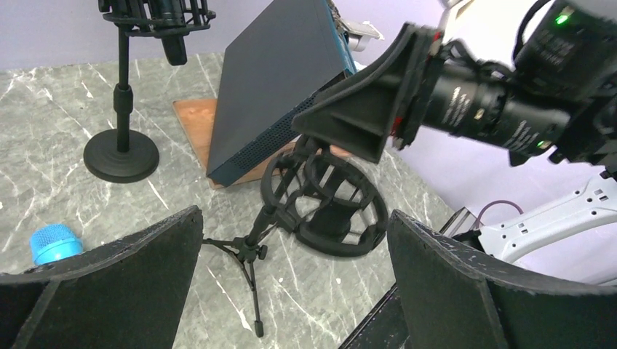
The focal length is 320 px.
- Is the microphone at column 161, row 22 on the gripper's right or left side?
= left
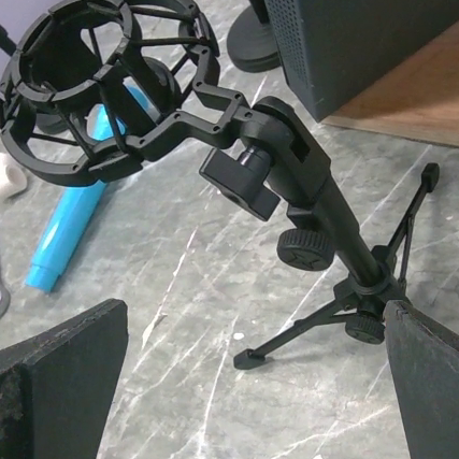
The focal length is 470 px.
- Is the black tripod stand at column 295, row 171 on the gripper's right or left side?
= right
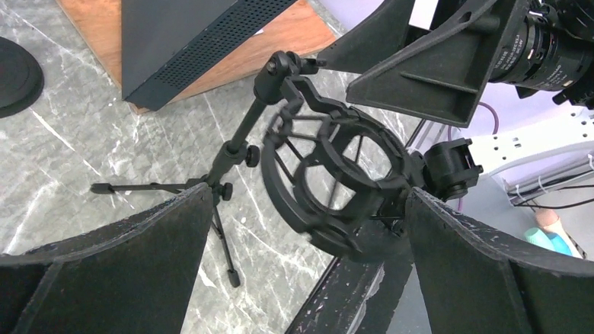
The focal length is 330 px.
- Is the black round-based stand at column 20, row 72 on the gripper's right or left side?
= left
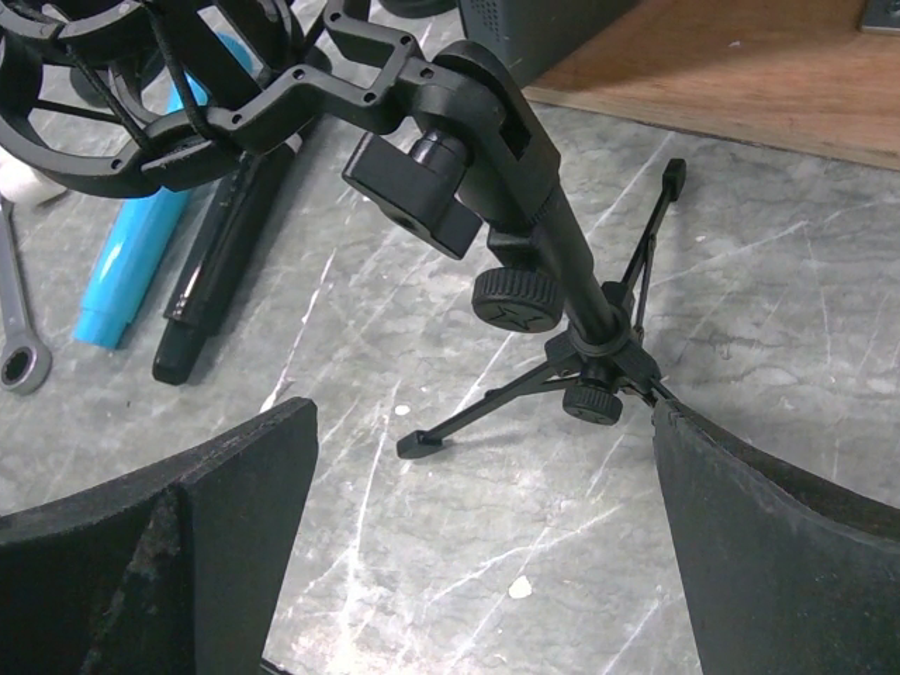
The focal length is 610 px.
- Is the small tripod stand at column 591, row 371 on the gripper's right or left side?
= right
